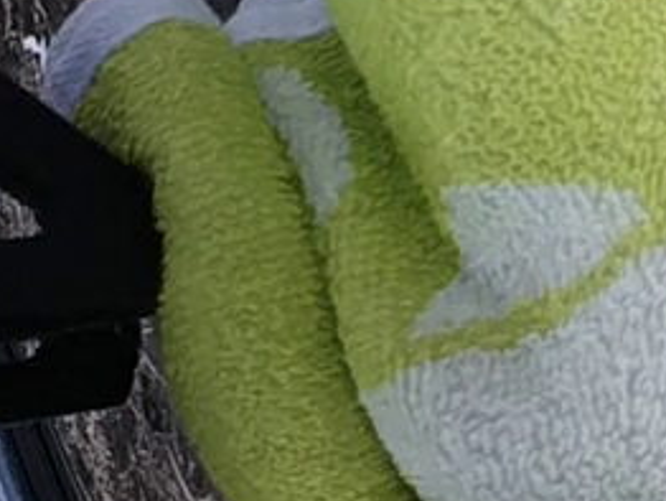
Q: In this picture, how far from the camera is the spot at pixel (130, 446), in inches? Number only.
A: 7.9
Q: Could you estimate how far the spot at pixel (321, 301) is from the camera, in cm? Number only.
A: 9.6
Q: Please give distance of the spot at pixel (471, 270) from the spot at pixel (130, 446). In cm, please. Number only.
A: 13.9
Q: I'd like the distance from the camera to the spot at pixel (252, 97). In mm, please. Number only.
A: 104
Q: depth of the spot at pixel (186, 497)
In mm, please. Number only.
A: 181
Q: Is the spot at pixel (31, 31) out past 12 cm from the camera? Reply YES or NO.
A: YES
